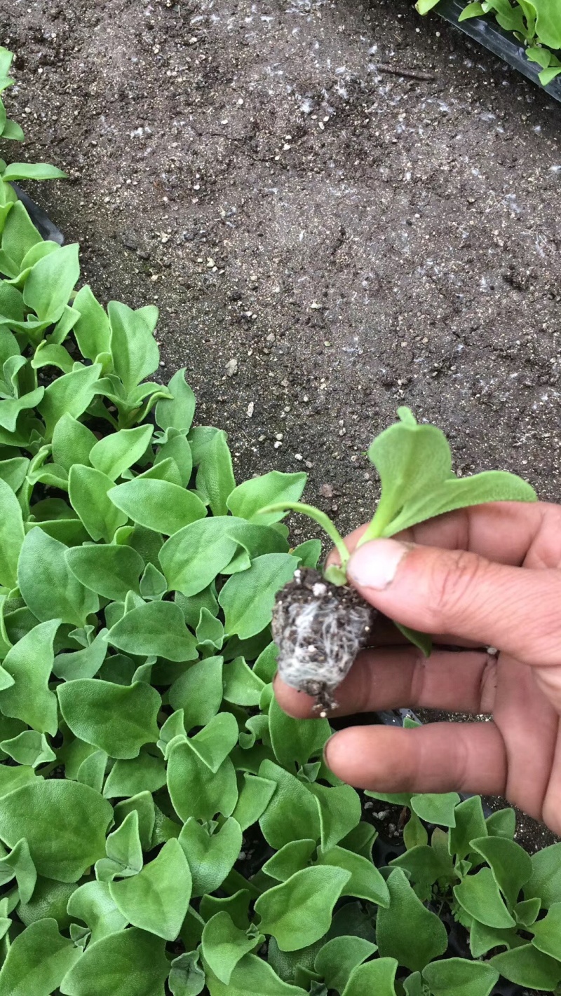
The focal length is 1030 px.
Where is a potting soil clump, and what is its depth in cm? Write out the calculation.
Position in the image: (319, 634)
Edges: (320, 573), (320, 714)
Span in pixels = 714 - 573 = 141 px
Real span ≈ 3.6 cm
Distance from the camera = focal length · real span / span in pixels = 1030 · 3.6 / 141 = 26.3 cm
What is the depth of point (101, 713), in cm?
28.2
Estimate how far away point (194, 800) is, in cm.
28.0
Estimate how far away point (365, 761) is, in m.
0.28
